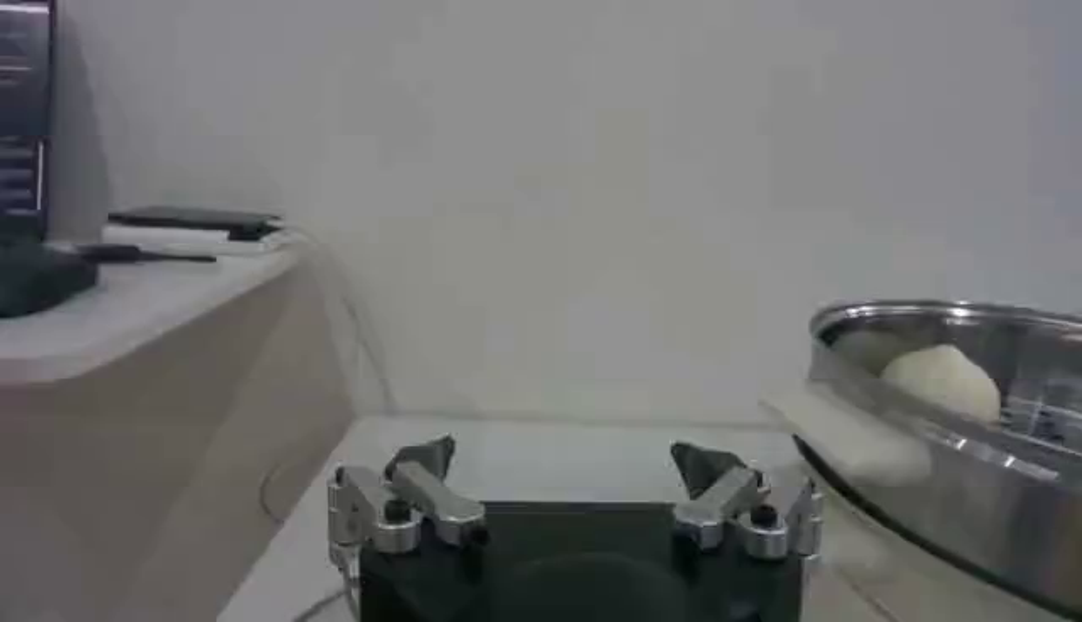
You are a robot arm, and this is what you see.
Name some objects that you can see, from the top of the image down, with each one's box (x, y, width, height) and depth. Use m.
1. black electronic device: [108, 206, 173, 36], 0.579 m
2. black electronic device: [0, 243, 98, 75], 0.390 m
3. black screwdriver: [76, 243, 140, 21], 0.527 m
4. silver metal steamer pot: [808, 301, 274, 318], 0.242 m
5. white steamed bun: [881, 345, 120, 78], 0.408 m

